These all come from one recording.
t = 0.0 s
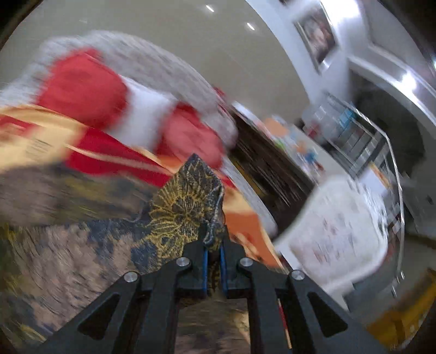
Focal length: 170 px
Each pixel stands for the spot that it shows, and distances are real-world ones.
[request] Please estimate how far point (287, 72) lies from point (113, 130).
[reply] 160.0cm
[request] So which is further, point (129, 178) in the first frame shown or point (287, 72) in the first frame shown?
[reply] point (287, 72) in the first frame shown
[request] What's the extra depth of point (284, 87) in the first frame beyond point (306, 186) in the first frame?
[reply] 47.8cm
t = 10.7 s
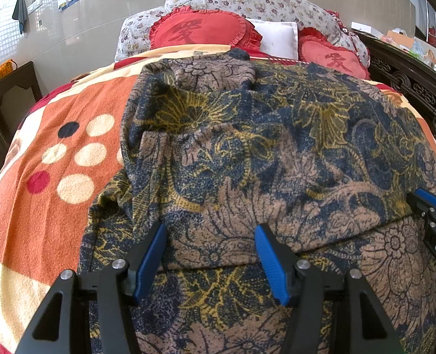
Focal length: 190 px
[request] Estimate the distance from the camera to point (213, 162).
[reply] 13.8cm
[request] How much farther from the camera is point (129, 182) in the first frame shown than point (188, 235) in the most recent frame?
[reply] 17.1cm
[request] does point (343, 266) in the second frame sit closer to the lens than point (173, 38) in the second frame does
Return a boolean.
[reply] true
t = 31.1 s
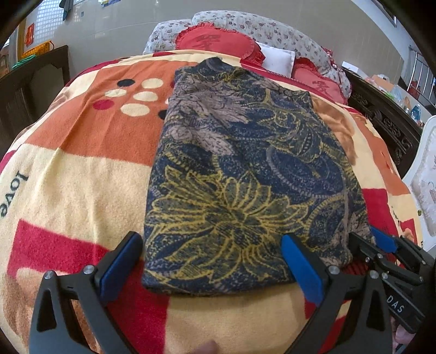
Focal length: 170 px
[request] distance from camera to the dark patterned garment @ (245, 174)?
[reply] 11.9cm
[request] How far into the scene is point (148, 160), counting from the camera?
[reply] 14.2cm
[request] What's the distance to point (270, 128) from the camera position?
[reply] 15.4cm
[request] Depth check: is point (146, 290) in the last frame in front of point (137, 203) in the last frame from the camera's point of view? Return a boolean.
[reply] true
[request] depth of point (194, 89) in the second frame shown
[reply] 17.0cm
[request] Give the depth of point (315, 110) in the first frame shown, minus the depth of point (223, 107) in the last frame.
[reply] 169.3cm
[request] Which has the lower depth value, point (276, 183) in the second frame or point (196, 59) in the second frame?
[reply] point (276, 183) in the second frame
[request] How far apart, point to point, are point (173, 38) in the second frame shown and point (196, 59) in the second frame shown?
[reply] 46.1cm
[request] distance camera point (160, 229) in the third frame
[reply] 8.2cm
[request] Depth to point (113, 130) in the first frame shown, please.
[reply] 49.5cm
